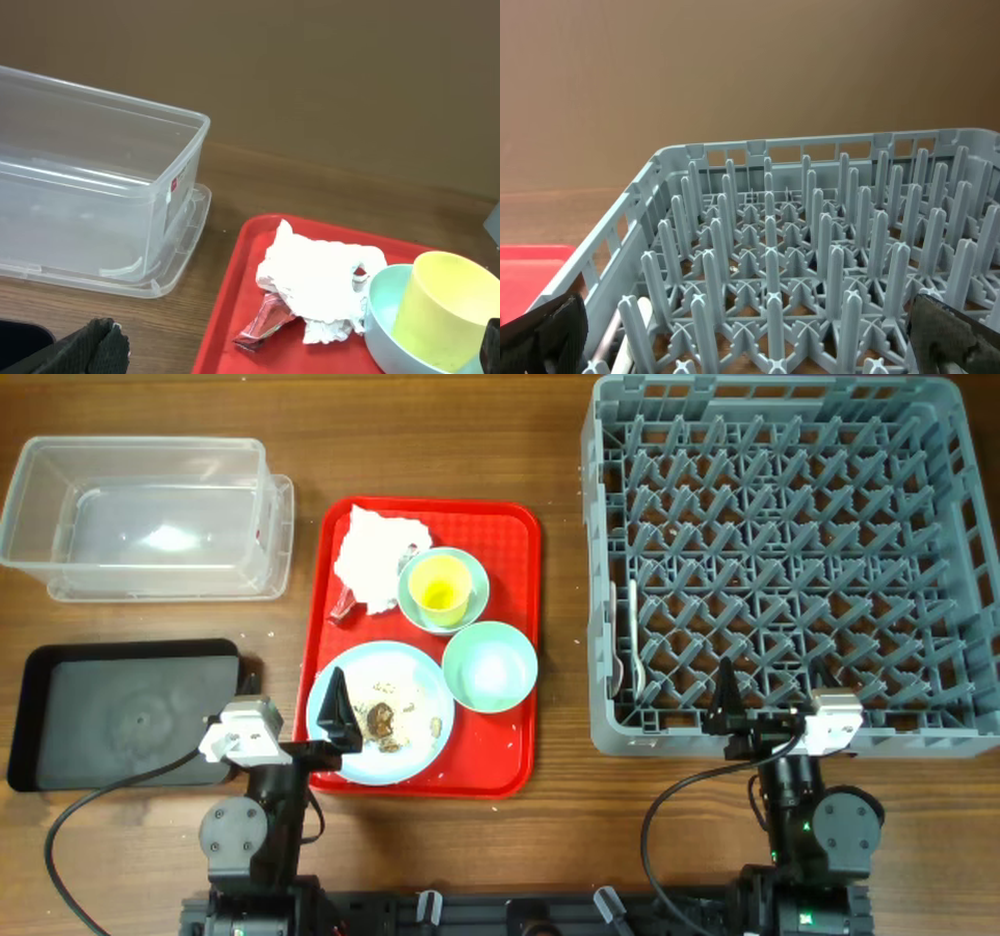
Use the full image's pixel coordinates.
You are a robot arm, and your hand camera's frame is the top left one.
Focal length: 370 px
[INFO] the napkin at (x=311, y=279) from gripper fingertips (inches): 9.0
